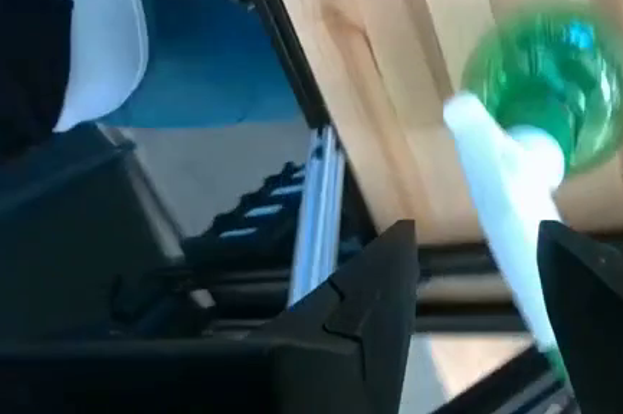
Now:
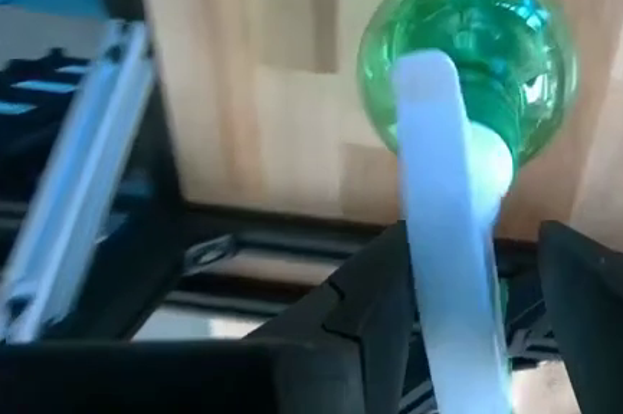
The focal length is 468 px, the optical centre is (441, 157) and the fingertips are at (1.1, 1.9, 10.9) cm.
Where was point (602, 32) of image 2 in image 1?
out of view
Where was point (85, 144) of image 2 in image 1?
[314, 217]
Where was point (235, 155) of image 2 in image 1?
[410, 204]
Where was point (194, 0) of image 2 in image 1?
[356, 102]
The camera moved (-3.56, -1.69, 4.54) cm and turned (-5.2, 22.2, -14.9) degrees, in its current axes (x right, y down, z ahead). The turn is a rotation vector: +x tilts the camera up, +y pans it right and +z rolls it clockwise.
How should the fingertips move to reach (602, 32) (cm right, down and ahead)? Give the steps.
In image 1: out of view, so can't triangulate
Depth by eye ≈ 20.5 cm
Right of the camera = (x - centre x) × depth / focal length = (602 - 441) × 20.5 / 468 = 7.1 cm
Down from the camera = (y - centre y) × depth / focal length = (32 - 157) × 20.5 / 468 = -5.5 cm
Offset = (right, down, depth) - fingertips = (7.1, -5.5, 20.5) - (1.1, 1.9, 10.9) = (6.0, -7.4, 9.6) cm
Would the fingertips close on that exact spot? no
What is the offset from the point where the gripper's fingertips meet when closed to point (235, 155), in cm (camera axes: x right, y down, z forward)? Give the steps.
In image 1: (410, 204)
Lens distortion: small
With the camera's turn undone = (410, 204) rotated by (5.2, -22.2, 14.9) degrees = (208, 128)
Disparity in x = 208 - 235 = -27 px
Pixels from centre = 208 - 441 = -233 px
Depth = (focal length × move right - pixels from centre × move ahead) / disparity = (468 × (-3.56) - (-233) × 4.54) / (-27) = (-1666.08 - (-1057.82)) / (-27) = -608.26 / (-27) = 22.5 cm
Right of the camera = (x - centre x) × depth / focal length = (235 - 441) × 22.5 / 468 = -9.9 cm
Down from the camera = (y - centre y) × depth / focal length = (155 - 157) × 22.5 / 468 = -0.1 cm
Offset = (right, down, depth) - fingertips = (-9.9, -0.1, 22.5) - (1.1, 1.9, 10.9) = (-11.0, -2.0, 11.6) cm
Would the fingertips close on that exact spot? no
